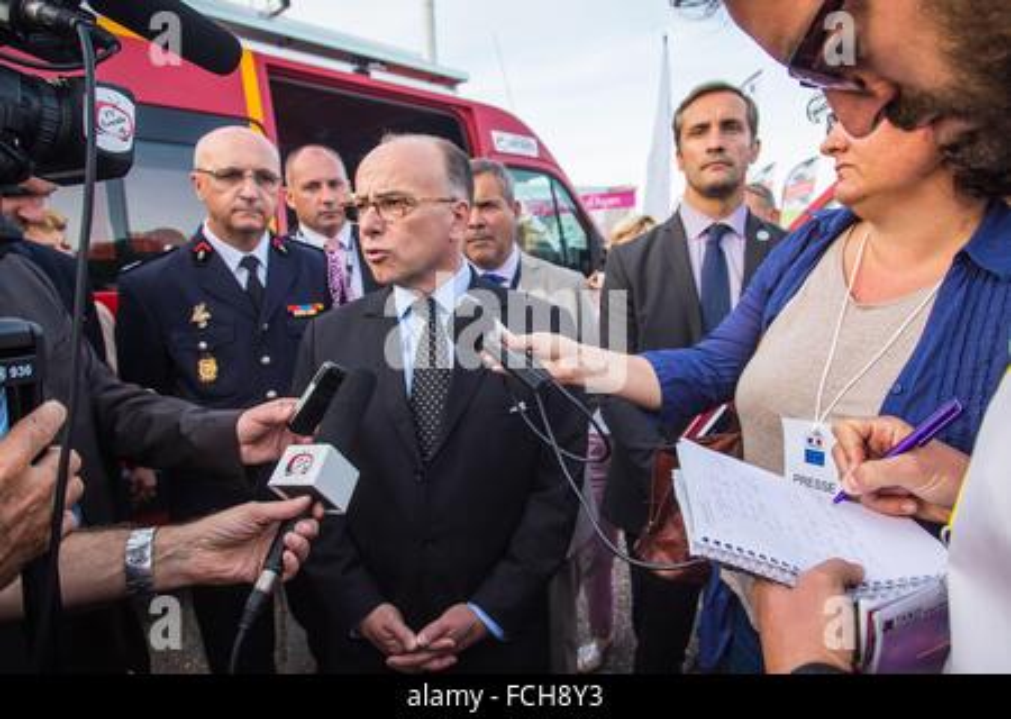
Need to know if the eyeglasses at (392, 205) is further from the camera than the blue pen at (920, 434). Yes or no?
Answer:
Yes.
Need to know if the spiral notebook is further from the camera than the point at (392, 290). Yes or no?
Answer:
No.
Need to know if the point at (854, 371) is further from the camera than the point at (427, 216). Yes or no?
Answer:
No.
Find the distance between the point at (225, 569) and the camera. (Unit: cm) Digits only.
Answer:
70.2
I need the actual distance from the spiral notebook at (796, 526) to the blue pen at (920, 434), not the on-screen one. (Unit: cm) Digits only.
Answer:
11.5
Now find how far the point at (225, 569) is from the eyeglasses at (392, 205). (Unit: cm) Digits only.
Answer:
53.4
